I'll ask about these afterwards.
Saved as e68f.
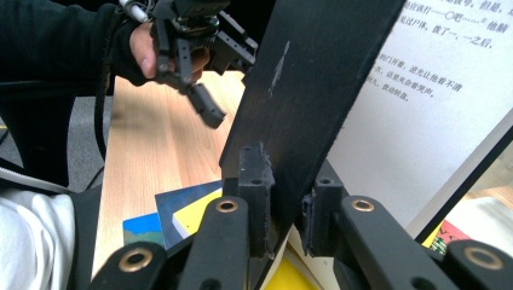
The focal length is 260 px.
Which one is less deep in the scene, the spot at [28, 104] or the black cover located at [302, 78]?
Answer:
black cover located at [302, 78]
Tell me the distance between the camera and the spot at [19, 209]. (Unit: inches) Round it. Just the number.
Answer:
11
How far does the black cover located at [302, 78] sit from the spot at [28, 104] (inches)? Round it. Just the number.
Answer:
18
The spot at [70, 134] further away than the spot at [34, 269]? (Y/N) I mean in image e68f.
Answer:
Y
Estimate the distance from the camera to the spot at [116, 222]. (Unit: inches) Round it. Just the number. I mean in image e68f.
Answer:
10
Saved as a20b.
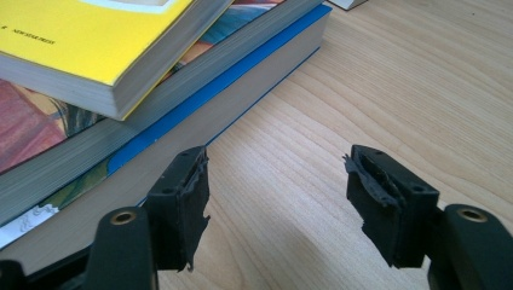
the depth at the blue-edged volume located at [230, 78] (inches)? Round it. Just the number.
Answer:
5
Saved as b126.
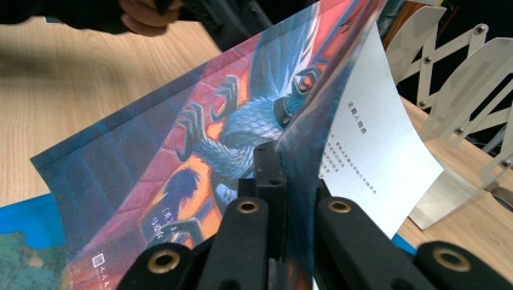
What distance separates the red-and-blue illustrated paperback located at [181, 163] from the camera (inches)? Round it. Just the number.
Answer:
7
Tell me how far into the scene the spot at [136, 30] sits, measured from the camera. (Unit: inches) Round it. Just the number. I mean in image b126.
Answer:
9
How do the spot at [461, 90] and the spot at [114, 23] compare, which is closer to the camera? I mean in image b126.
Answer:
spot at [114, 23]
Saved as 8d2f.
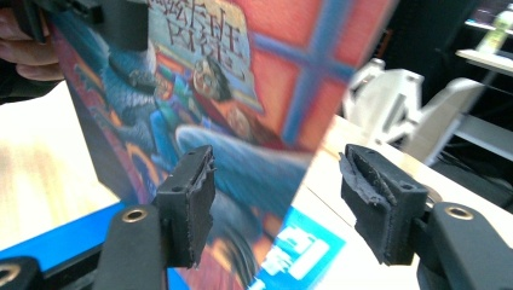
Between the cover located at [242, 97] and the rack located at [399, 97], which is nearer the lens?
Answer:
cover
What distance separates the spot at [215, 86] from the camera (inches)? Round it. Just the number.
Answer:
4
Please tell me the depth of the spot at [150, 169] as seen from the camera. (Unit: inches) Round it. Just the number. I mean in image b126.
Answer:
7
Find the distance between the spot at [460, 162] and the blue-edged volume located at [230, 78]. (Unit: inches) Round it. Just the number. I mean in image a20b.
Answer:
6
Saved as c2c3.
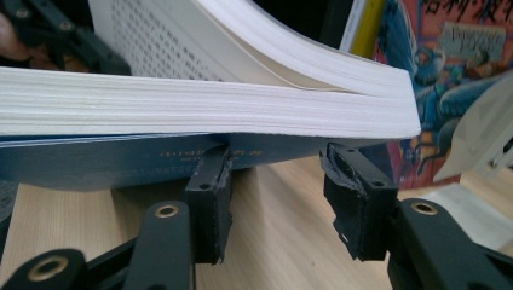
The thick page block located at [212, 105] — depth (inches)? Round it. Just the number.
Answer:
4
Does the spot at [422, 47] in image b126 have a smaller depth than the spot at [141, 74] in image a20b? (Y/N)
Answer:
N
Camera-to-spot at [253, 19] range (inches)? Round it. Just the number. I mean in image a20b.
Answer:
5
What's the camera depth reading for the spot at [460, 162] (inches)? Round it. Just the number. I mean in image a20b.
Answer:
6
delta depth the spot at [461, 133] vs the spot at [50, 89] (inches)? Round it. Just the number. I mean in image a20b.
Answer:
3
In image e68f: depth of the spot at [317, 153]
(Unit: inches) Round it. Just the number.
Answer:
3
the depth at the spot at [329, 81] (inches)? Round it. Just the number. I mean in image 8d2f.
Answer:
3
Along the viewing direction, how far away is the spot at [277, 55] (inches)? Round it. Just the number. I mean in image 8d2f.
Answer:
4
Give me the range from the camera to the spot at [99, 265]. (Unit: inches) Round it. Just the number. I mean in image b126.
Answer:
6
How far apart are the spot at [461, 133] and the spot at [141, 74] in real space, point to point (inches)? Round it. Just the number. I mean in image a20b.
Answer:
7
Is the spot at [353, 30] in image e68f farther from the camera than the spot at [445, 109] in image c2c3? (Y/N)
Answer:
N
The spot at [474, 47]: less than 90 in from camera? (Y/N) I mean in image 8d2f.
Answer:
Y
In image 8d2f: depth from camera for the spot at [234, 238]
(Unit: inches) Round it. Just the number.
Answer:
6
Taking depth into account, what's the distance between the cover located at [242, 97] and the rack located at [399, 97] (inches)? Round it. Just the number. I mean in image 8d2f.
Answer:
13
